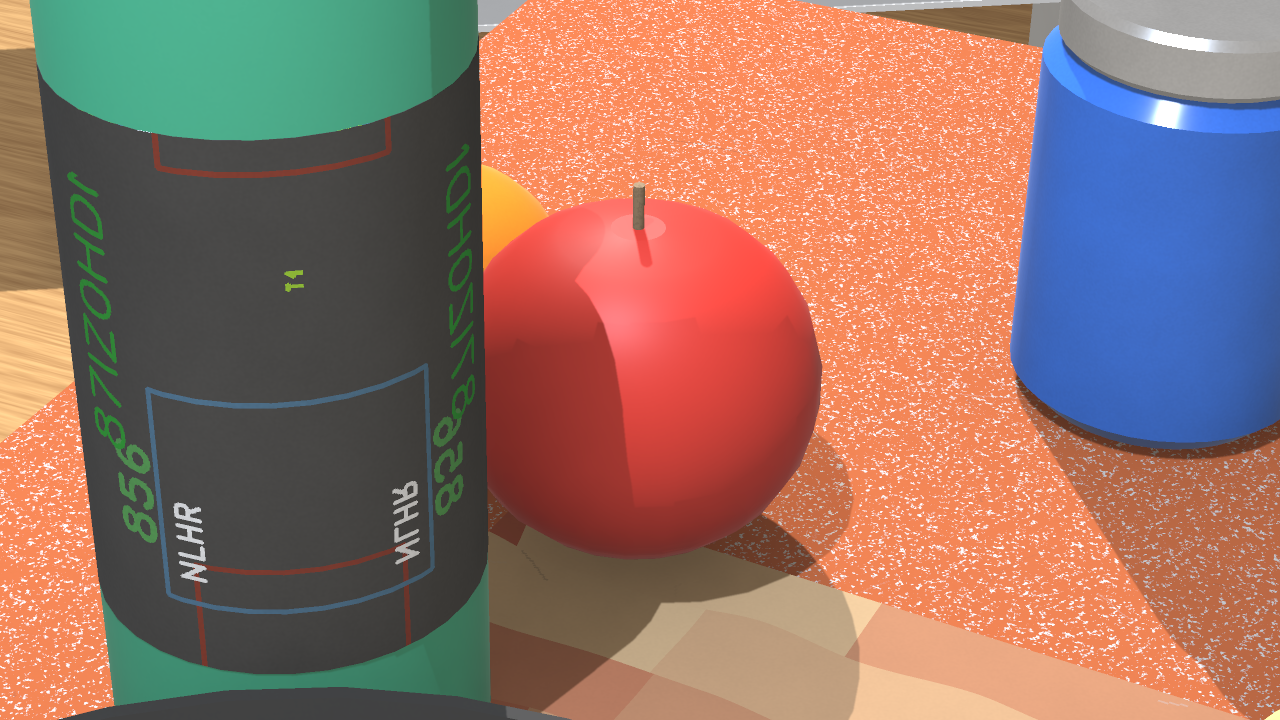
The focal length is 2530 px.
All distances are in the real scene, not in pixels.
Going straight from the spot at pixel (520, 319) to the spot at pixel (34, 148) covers 169.8 centimeters.
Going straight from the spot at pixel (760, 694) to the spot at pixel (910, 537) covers 6.9 centimeters.
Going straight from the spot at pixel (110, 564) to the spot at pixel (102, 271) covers 6.8 centimeters.
